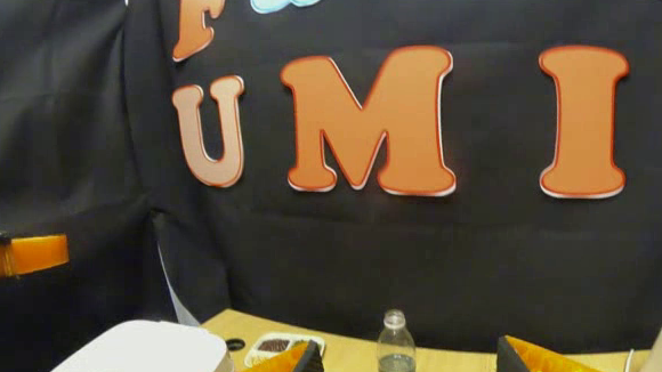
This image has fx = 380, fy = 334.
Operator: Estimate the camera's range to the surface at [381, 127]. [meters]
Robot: 0.691
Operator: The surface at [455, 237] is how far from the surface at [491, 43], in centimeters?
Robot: 42.5
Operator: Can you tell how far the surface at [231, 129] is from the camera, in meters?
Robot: 0.867
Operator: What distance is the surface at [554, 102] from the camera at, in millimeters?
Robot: 541
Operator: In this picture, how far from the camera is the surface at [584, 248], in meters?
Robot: 0.557
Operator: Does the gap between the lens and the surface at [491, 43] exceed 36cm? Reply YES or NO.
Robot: YES.
